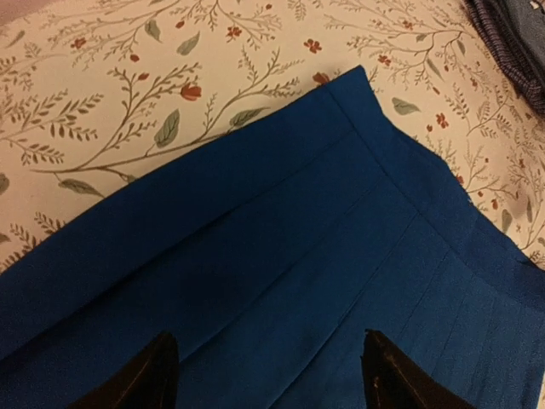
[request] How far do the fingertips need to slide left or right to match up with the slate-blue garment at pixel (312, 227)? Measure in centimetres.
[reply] right: 2.6 centimetres
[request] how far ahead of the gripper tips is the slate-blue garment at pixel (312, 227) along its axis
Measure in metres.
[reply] 0.093 metres
